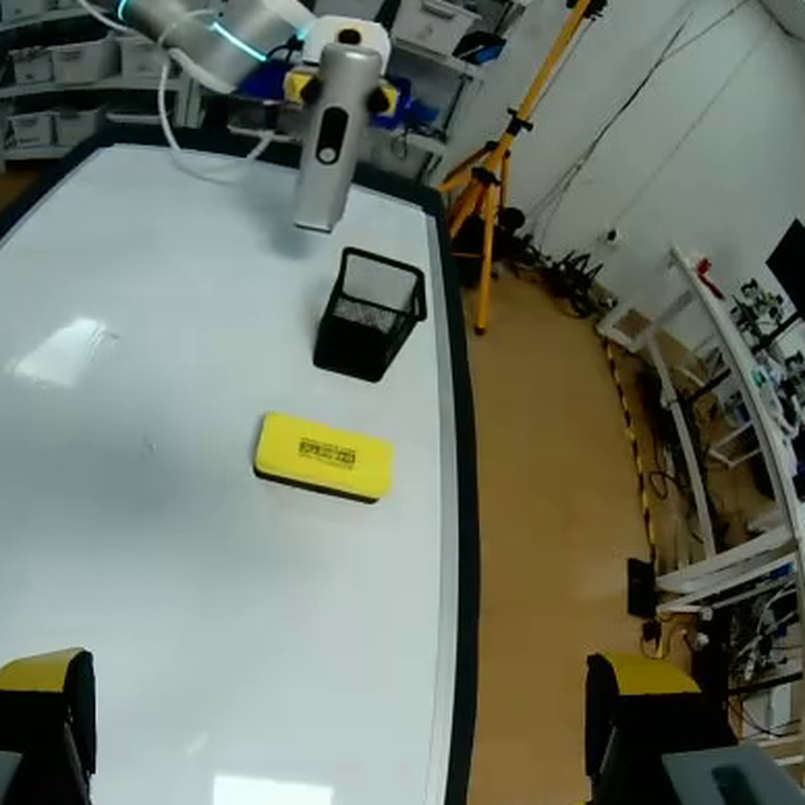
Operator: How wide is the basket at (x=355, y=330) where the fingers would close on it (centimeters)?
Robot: 7.4
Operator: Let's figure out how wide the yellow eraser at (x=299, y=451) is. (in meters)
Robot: 0.054
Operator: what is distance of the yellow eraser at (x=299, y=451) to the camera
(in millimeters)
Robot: 342
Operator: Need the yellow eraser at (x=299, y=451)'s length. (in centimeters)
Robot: 10.9
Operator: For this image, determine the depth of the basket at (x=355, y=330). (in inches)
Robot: 15.0
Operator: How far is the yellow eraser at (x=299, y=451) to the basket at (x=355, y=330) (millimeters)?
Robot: 126
